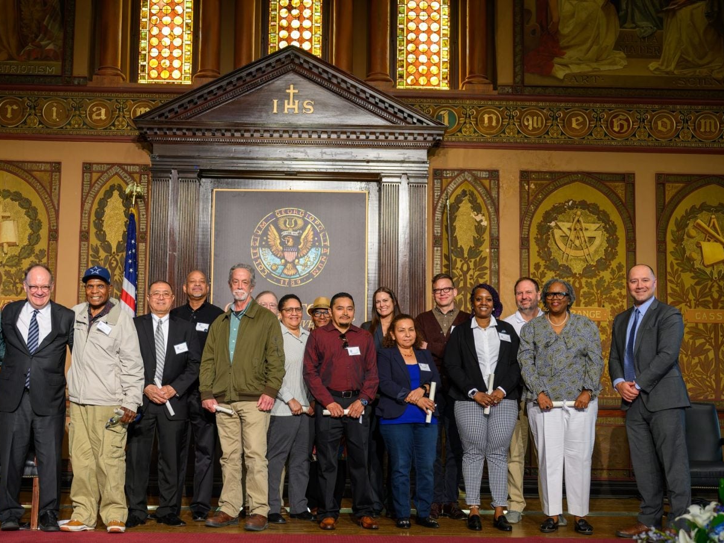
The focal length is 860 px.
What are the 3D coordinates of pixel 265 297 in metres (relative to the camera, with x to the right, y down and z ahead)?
(-0.78, 0.21, 6.91)

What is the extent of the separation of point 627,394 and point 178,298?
4098 millimetres

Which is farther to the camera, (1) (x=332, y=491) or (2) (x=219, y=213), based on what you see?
(2) (x=219, y=213)

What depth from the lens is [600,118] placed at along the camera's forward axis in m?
8.79

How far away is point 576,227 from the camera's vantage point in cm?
866

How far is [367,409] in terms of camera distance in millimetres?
6222

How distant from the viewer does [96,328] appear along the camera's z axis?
18.8ft

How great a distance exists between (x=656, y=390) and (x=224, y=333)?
3.02 meters

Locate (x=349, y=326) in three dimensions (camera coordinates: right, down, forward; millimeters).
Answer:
(-96, 405, 6321)

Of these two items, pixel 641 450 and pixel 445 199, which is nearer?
pixel 641 450

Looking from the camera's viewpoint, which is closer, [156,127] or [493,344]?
[493,344]

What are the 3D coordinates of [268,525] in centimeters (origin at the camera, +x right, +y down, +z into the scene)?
(-66, 179, 604)

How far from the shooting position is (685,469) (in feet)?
19.4

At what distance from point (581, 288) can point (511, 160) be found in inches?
56.6

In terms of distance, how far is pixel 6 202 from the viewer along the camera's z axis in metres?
8.21

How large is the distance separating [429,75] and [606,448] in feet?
13.6

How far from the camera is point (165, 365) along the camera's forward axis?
6158 mm

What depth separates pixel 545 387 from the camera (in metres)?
6.15

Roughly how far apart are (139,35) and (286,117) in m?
1.92

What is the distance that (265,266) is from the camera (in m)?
8.28

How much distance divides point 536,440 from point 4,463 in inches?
145
